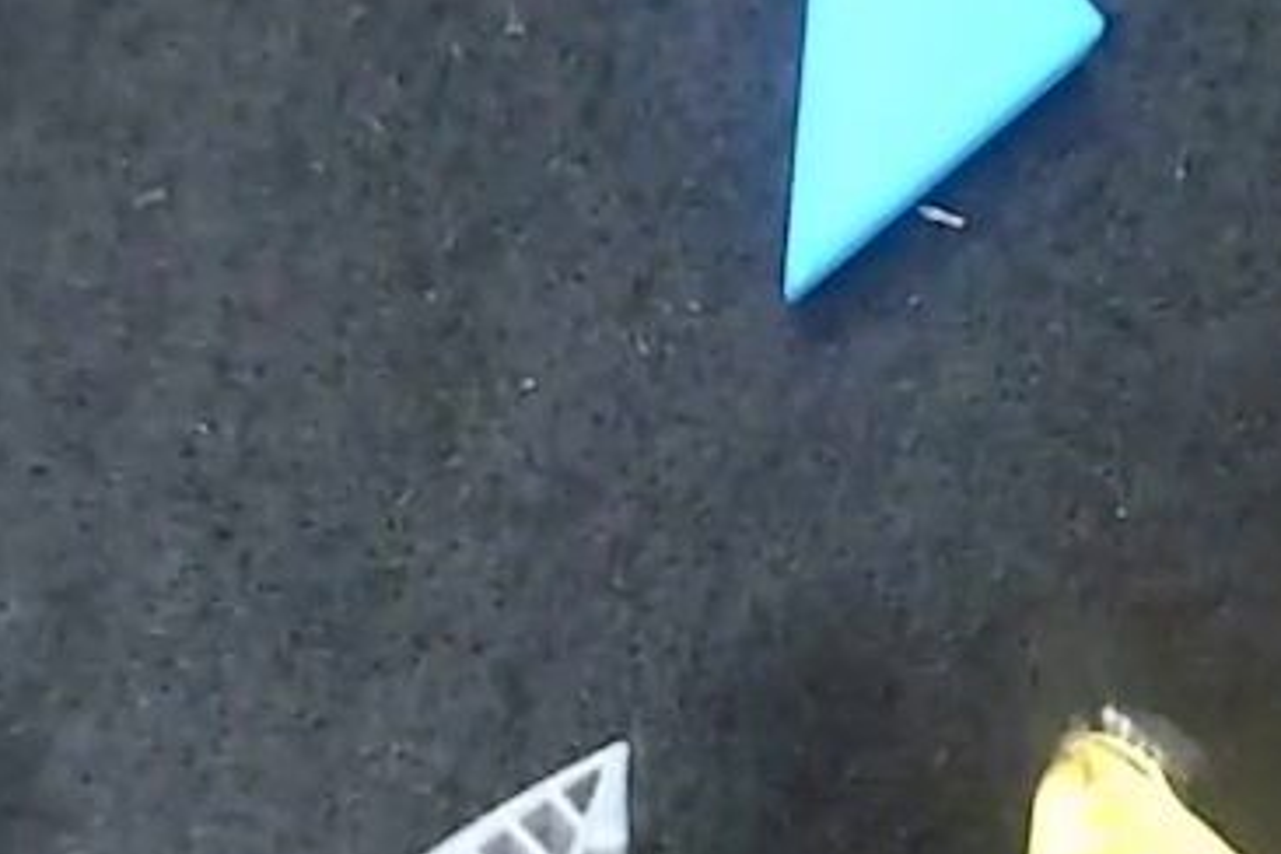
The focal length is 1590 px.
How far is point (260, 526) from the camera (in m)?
0.14
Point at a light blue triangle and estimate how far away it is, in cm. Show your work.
Position in the image: (915, 15)
Opposite edges: (801, 16), (1098, 43)
Apparent size = sqrt((1098 - 801)^2 + (43 - 16)^2) = 298 px
True size ≈ 2.5 cm
Depth = focal length * true size / apparent size = 1590 * 2.5 / 298 = 13.3 cm
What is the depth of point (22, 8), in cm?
14.5
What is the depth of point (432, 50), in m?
0.14
